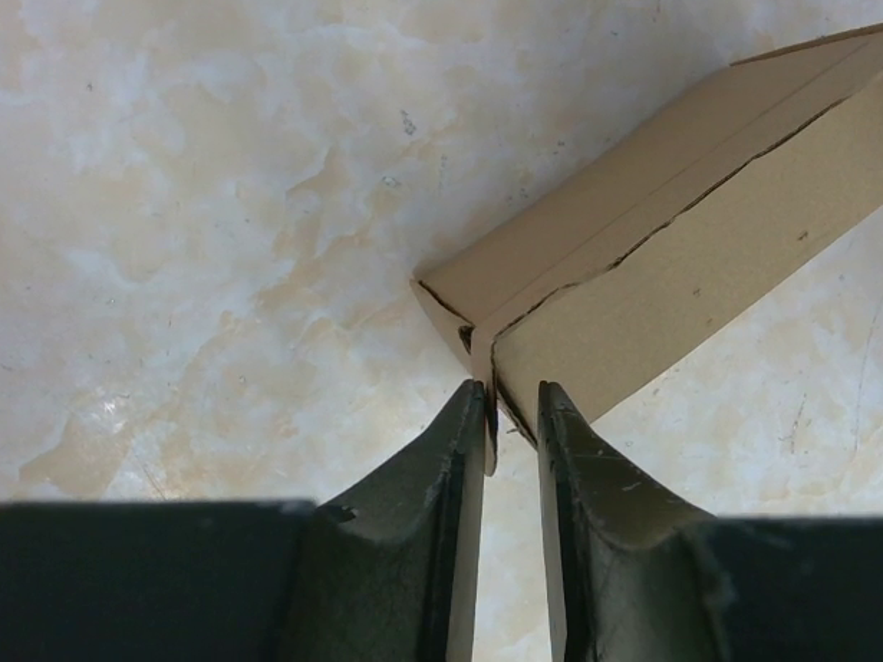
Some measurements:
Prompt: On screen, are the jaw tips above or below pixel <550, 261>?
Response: Below

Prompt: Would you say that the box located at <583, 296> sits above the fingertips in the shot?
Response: Yes

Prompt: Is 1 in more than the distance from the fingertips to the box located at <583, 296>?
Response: No

